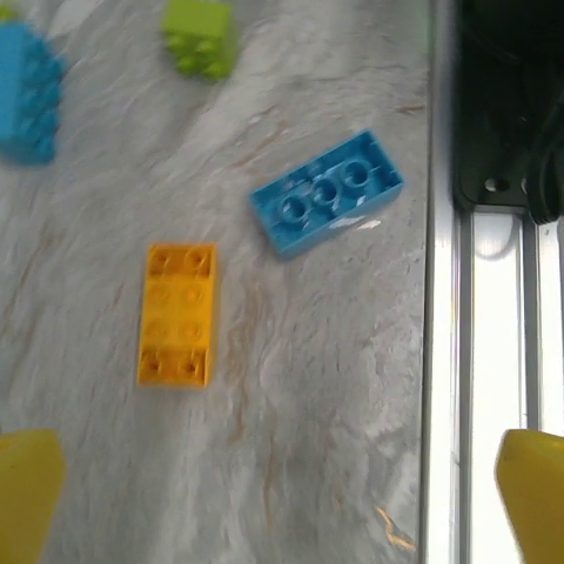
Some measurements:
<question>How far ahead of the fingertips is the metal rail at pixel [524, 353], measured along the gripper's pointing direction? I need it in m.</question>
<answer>0.106 m ahead.</answer>
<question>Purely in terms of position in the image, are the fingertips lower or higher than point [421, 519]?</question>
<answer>The fingertips are higher in the image.</answer>
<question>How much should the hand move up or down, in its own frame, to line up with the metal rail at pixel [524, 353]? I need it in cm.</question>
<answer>It's 4.6 cm down.</answer>
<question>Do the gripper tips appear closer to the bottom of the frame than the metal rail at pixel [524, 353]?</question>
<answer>Yes.</answer>
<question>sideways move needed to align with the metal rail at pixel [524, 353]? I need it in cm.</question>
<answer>About 11.2 cm right.</answer>
